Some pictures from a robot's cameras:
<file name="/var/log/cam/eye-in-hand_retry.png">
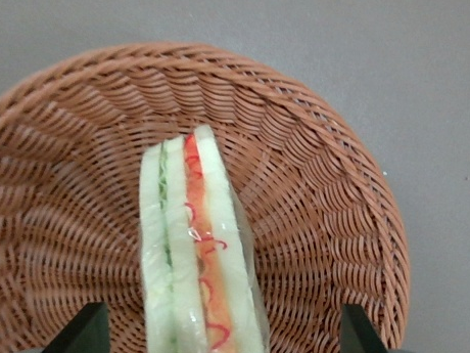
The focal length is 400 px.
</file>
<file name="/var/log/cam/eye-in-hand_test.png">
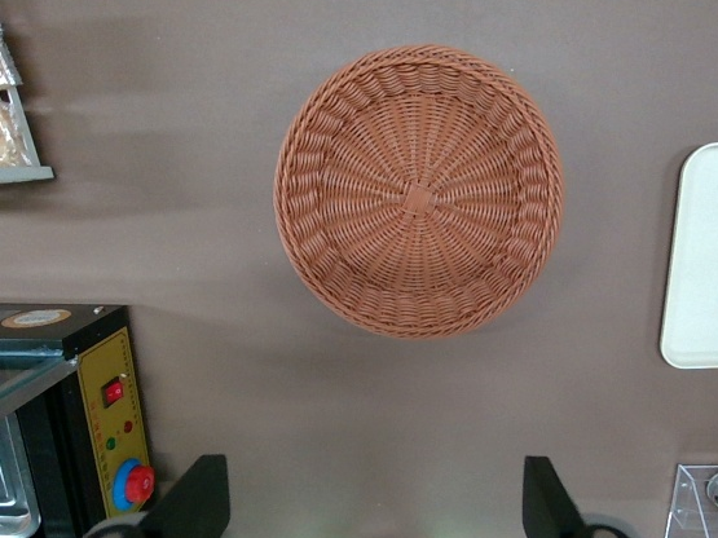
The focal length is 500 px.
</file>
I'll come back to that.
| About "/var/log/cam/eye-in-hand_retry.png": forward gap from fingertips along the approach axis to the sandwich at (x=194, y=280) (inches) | 0.5 |
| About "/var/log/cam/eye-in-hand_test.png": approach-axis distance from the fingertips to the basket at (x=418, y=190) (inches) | 16.0 |
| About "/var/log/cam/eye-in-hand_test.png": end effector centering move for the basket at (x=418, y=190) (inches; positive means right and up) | 0.6, 4.3 |
